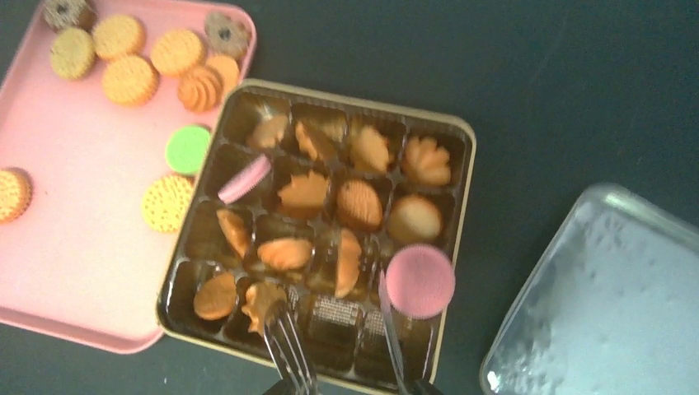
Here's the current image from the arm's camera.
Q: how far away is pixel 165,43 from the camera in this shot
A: ~32.0cm
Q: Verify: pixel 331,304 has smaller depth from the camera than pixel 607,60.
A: yes
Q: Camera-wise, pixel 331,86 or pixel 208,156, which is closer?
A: pixel 208,156
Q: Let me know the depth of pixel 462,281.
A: ~27.1cm
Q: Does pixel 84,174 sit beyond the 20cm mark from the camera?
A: yes
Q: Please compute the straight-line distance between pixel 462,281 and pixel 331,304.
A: ~10.2cm
